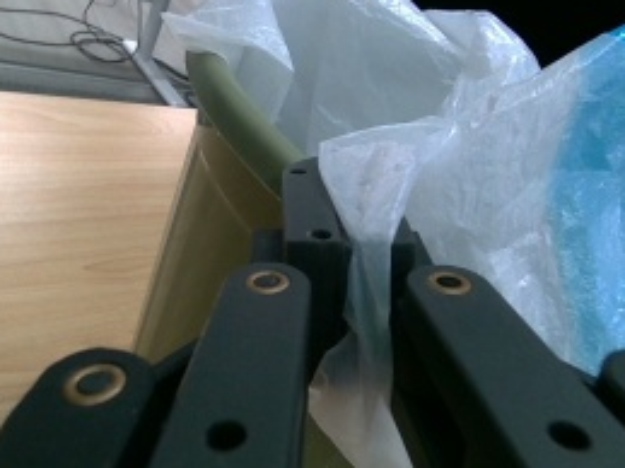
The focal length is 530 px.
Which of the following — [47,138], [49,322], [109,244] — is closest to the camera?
[49,322]

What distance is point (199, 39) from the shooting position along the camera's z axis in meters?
0.14

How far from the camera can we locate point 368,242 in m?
0.09

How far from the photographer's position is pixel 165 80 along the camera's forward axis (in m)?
2.01

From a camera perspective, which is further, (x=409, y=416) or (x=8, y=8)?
(x=8, y=8)

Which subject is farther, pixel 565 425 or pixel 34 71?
pixel 34 71

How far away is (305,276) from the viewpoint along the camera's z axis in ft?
0.26

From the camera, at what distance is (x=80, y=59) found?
186.1cm

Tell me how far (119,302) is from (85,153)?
162 millimetres

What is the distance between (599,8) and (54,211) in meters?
1.18

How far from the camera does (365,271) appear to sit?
3.39 inches

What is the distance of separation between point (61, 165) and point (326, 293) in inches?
14.56

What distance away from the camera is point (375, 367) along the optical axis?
8.7 cm

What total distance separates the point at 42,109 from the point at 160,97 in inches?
61.96

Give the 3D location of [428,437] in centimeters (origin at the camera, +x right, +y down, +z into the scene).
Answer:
(1.6, 2.8, 7.3)

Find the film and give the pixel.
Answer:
(512,199)

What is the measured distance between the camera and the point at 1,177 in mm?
354

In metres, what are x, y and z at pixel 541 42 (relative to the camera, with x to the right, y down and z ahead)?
(0.530, -0.445, 1.211)
